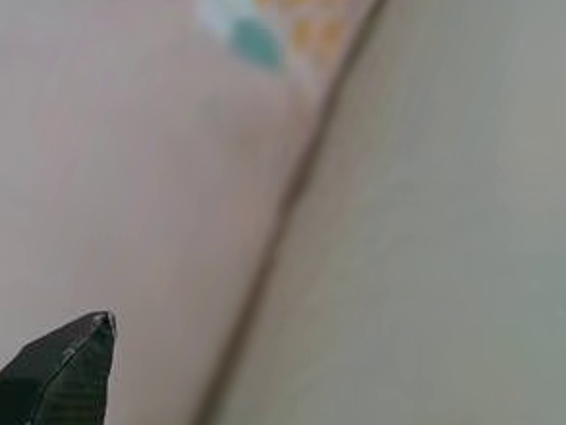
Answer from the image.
**Depth to the spot at (257, 134), please.**
Seen from the camera, the spot at (257, 134) lies at a depth of 0.257 meters.

**From the camera's point of view, is the spot at (452, 311) more than 0.6 meters away?**
no

**From where this photo was taken, how far away is the spot at (310, 221)?**
Looking through the camera, the spot at (310, 221) is about 0.270 meters away.

**depth of the spot at (323, 157)**
Measured from the camera, the spot at (323, 157) is 0.293 meters away.

**Which of the spot at (474, 211) and the spot at (416, 391) is at the greater distance from the camera?**
Measured from the camera, the farther of the spot at (474, 211) and the spot at (416, 391) is the spot at (474, 211).

**Need depth of the spot at (60, 360) from the camera.**
The spot at (60, 360) sits 0.092 meters from the camera.

**what is distance between the spot at (257, 134) and the spot at (310, 221)**
Measured in 3D, the distance from the spot at (257, 134) to the spot at (310, 221) is 0.036 meters.

**What's the 3D distance the spot at (474, 211) to the spot at (60, 360)?**
The straight-line distance between the spot at (474, 211) and the spot at (60, 360) is 0.179 meters.

